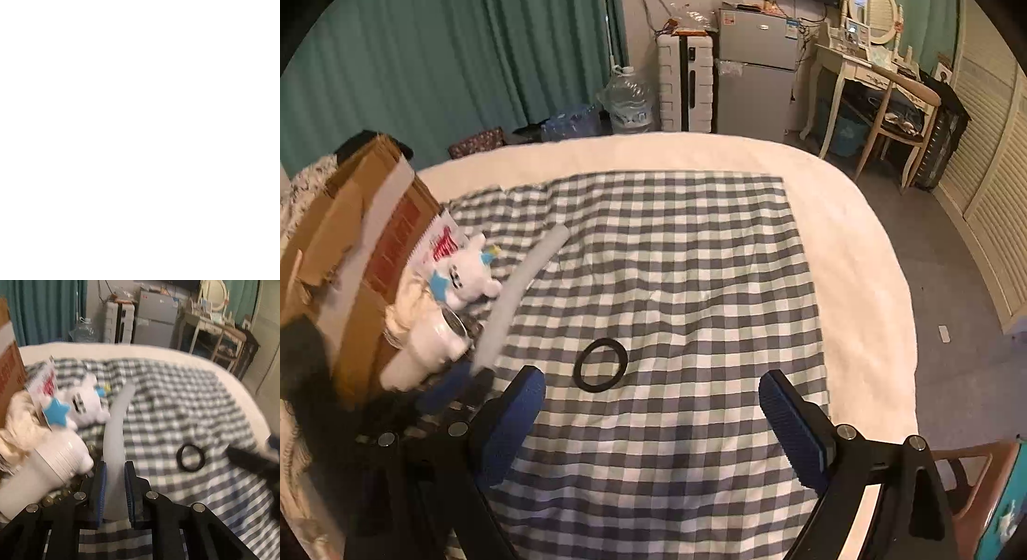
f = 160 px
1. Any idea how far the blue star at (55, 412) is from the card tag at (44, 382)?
1.6 in
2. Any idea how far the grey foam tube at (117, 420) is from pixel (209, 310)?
78.1 in
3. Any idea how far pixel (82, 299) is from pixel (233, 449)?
76.6 in
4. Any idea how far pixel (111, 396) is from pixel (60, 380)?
3.3 in
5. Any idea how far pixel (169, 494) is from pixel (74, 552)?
4.8 in
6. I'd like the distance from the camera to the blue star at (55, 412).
5.1 in
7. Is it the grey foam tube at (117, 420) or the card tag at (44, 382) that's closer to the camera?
the card tag
